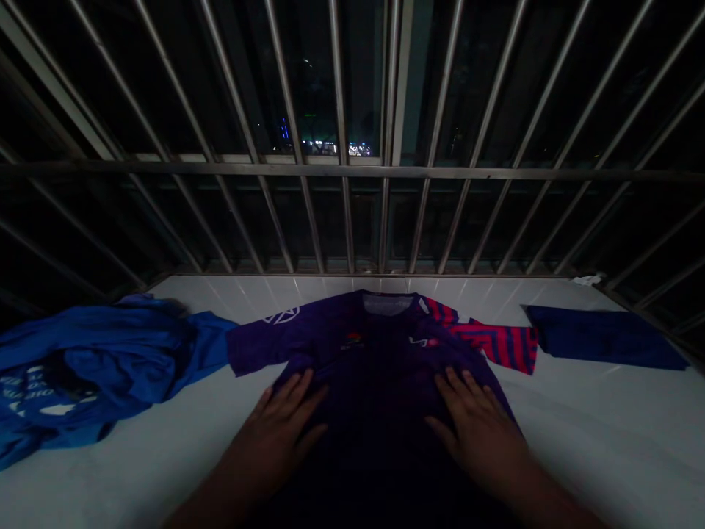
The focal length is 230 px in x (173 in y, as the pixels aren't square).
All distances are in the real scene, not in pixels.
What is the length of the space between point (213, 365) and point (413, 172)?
711 mm

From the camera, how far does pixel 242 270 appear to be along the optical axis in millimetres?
844

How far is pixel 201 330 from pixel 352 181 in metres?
0.601

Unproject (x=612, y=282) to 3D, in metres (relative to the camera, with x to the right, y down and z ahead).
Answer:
(0.828, 0.079, 0.636)

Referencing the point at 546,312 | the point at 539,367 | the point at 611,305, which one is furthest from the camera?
the point at 611,305

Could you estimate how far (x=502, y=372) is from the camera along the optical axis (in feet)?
1.447

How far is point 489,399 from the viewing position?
36.6cm

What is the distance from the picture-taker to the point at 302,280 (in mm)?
853

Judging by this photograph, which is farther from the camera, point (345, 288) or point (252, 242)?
point (345, 288)

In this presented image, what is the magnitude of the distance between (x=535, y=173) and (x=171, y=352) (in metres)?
0.940

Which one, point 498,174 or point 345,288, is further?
point 345,288

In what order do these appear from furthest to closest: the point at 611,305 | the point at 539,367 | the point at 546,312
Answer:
the point at 611,305, the point at 546,312, the point at 539,367

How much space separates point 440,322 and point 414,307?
0.283 ft

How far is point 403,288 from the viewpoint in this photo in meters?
0.823

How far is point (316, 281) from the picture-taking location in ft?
2.780

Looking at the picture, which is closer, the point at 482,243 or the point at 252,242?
the point at 482,243

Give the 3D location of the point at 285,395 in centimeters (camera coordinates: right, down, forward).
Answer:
(-11.0, 29.0, 40.9)

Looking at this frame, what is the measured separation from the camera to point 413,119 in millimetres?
486

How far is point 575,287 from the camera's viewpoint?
27.33 inches

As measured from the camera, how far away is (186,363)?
0.519 m

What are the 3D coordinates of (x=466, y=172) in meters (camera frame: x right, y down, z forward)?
(0.267, -0.283, 0.496)

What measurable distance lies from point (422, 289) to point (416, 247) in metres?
0.246

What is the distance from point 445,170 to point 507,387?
2.010ft
